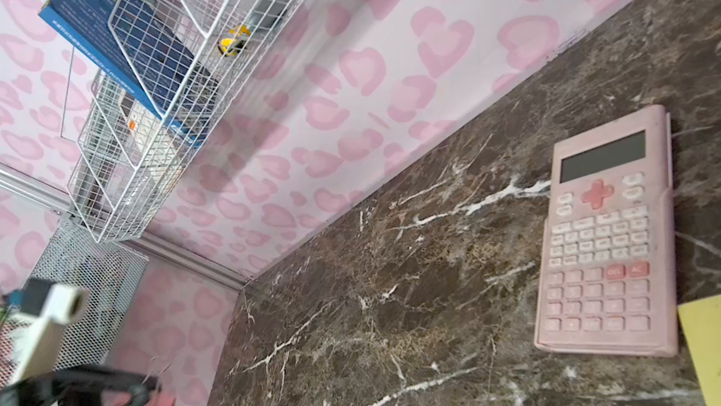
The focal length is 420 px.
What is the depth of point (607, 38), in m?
0.37
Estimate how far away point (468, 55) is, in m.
0.48
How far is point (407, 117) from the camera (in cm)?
56.4
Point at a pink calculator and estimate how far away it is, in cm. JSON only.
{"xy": [605, 300], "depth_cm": 26.6}
